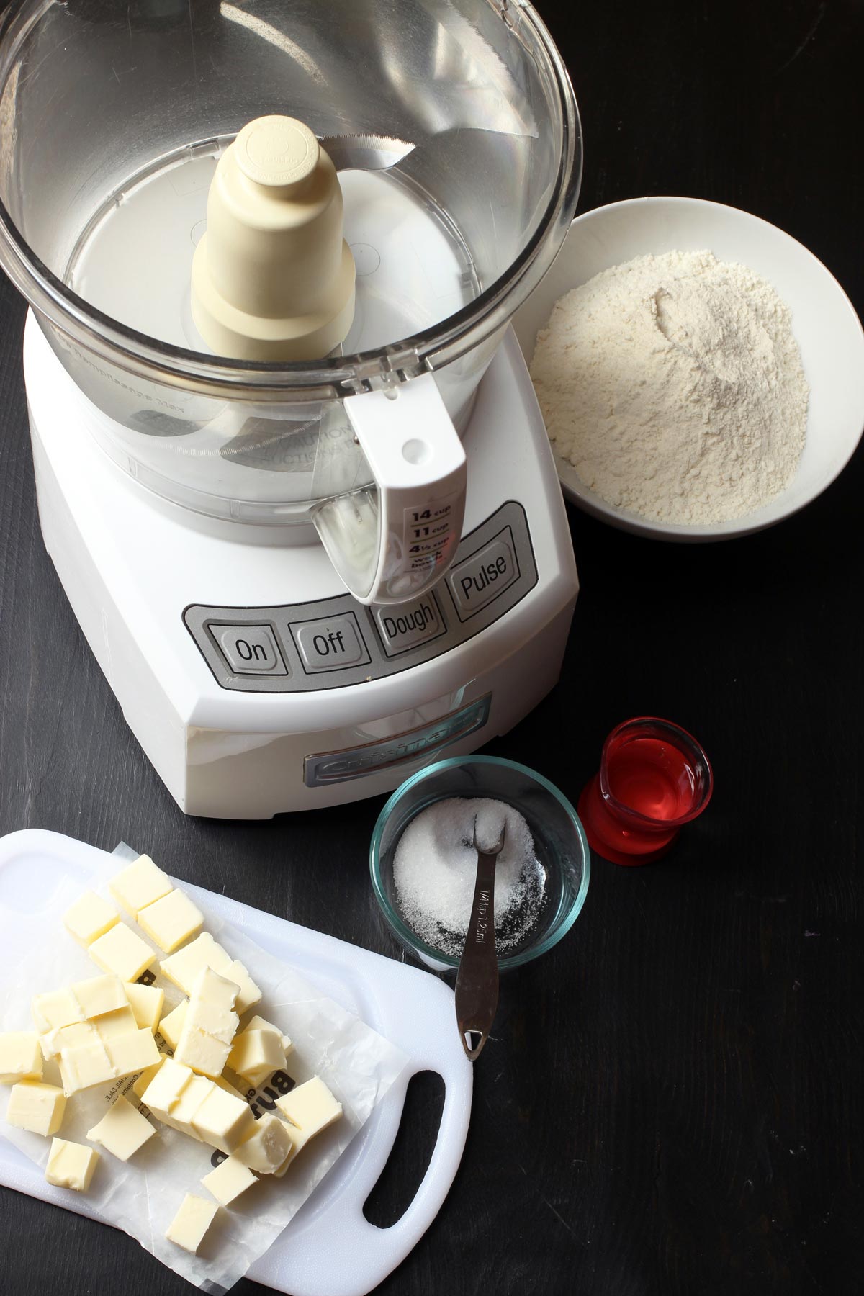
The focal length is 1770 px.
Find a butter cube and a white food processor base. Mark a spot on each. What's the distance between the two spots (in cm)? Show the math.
Butter cube: pixel (309, 1109), depth: about 68.1 cm
White food processor base: pixel (293, 626), depth: about 63.7 cm
Gap across the image: about 18.6 cm
Depth gap = 68.1 - 63.7 = 4.4 cm
Total distance = sqrt(gap across the image^2 + depth gap^2) = sqrt(18.6^2 + 4.4^2) = 19.1 cm
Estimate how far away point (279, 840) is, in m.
0.74
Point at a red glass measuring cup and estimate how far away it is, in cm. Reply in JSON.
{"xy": [644, 790], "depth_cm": 74.1}
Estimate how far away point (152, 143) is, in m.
0.67
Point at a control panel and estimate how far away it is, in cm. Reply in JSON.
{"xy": [369, 630], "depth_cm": 64.1}
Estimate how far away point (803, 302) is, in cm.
78.0
